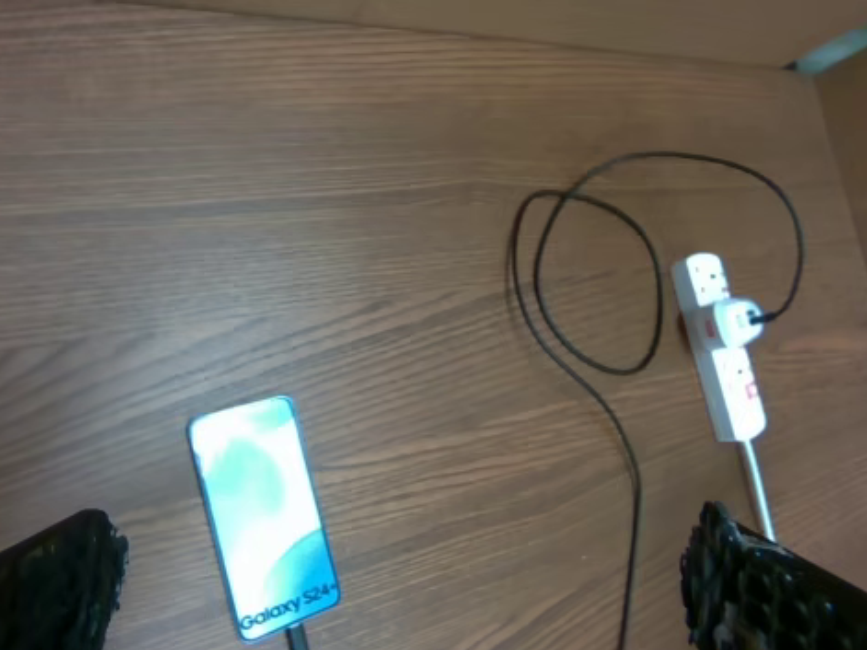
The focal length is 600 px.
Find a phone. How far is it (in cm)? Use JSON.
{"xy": [245, 439], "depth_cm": 43.0}
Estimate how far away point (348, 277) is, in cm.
49.7
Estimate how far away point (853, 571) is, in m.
0.726
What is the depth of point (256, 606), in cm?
41.3
